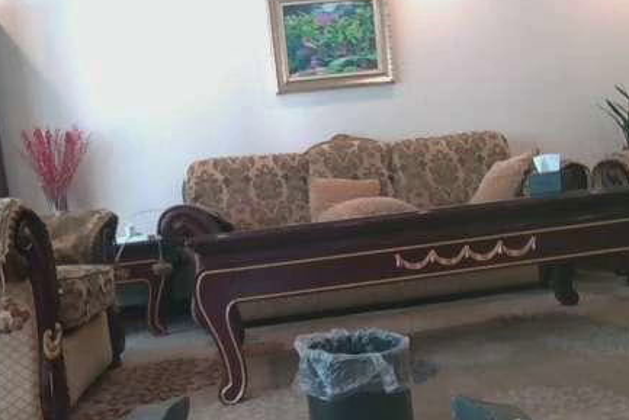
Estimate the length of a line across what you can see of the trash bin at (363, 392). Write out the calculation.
Physical span ≈ 19.8 cm
Edges: (306, 395), (408, 390)
Apparent span = √((408 − 306)² + (395 − 390)²) = 102 px
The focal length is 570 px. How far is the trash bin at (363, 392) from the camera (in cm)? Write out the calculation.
Distance = focal length × physical span / apparent span = 570 × 19.8 / 102 = 110.6 cm
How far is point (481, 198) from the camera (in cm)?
329.6
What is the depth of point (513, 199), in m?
1.71
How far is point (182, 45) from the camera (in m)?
3.72
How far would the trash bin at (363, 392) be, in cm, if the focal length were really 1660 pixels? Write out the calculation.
Distance = focal length × physical span / apparent span = 1660 × 19.8 / 102 = 322.2 cm
